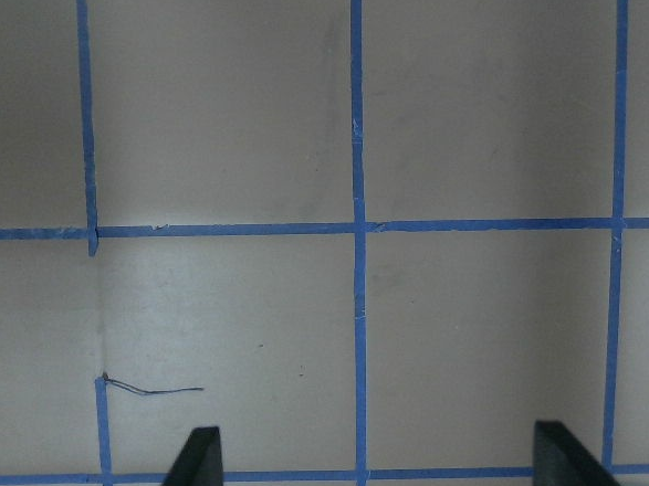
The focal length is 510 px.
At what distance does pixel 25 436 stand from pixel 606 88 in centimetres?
63.6

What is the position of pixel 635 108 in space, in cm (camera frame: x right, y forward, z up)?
(28.3, 45.6, 12.2)

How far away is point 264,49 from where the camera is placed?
0.46 meters

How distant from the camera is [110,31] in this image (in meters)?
0.46

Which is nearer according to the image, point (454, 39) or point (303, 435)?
point (454, 39)

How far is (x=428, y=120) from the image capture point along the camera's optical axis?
46.2 cm

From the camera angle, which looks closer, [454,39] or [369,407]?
[454,39]

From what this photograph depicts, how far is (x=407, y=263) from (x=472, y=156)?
0.377ft

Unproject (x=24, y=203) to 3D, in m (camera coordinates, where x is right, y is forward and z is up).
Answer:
(-0.276, 0.478, 0.036)

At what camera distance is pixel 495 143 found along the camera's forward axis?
1.517ft

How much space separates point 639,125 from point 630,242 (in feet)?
0.35

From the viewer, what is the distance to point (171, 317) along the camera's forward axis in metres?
0.48

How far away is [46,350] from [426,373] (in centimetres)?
36.0

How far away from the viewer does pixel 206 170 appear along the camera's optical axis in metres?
0.47

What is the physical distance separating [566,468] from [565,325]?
393 mm

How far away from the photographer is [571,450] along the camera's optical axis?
0.12 m

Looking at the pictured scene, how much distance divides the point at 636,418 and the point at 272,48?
49.0 centimetres

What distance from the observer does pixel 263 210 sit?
1.553ft

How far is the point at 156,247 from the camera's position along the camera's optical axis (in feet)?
1.57

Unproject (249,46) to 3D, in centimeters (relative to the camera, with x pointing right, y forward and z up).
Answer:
(-6.7, 46.1, 17.6)
